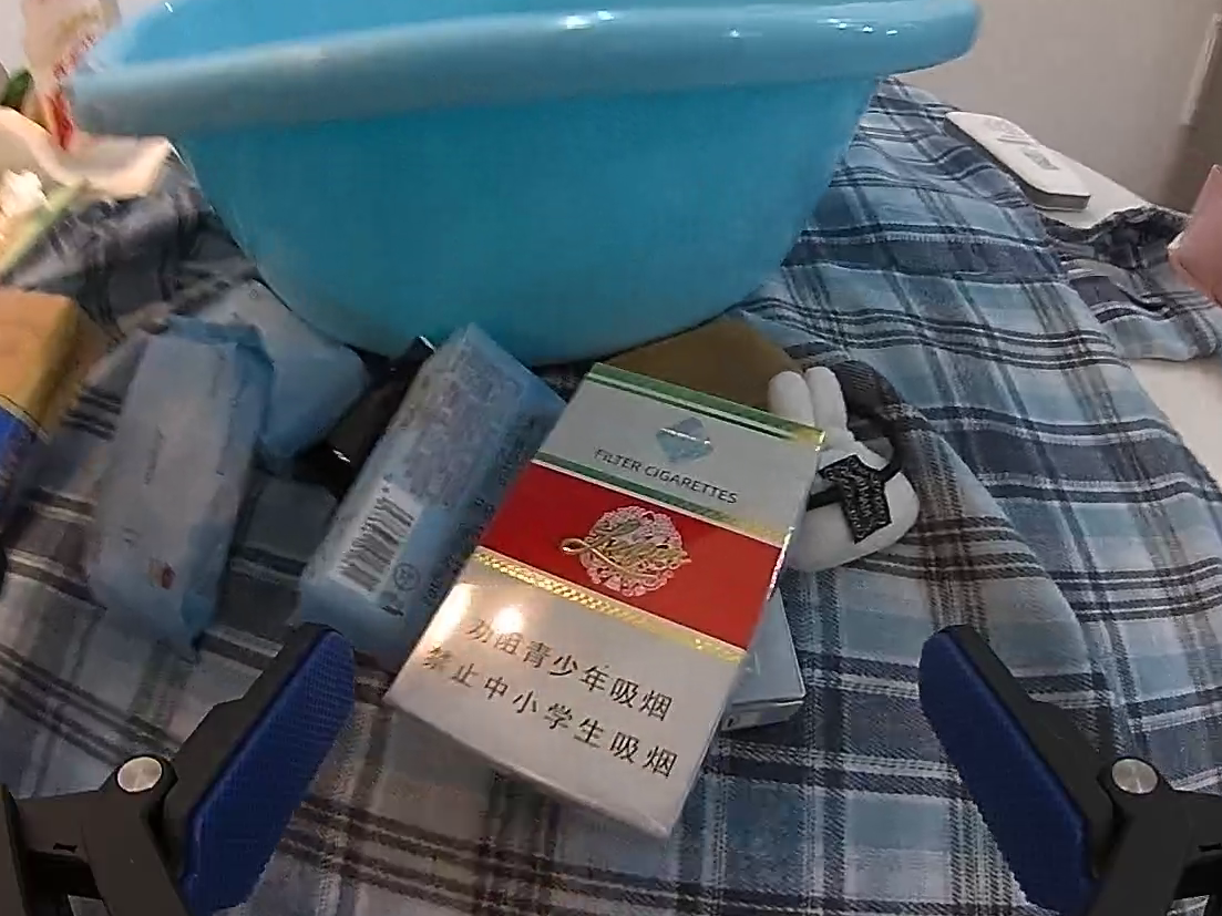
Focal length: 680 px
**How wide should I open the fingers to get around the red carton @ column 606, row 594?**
5.4 cm.

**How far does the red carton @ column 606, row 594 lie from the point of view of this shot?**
11.9 cm.

